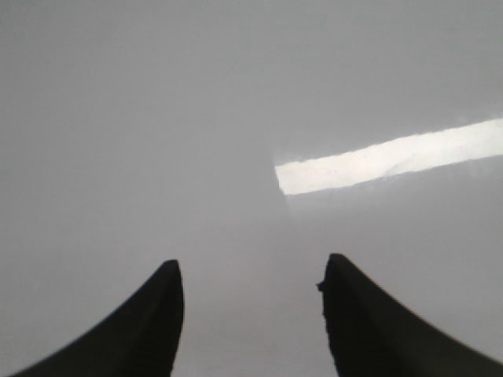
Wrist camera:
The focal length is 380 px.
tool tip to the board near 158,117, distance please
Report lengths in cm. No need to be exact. Approximately 27 cm
